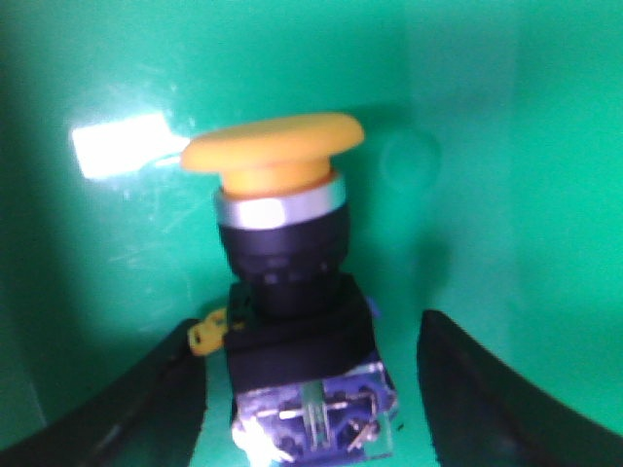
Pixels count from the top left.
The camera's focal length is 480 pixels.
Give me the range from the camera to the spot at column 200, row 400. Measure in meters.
Roughly 0.102 meters from the viewpoint.
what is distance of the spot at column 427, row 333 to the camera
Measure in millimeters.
Roughly 104 millimeters from the viewpoint.
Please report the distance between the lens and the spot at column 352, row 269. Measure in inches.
It's roughly 5.1 inches from the lens.
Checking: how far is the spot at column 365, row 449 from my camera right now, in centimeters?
Looks like 10.5 centimeters.
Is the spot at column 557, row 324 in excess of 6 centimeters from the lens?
yes
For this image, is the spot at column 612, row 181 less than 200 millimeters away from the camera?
yes
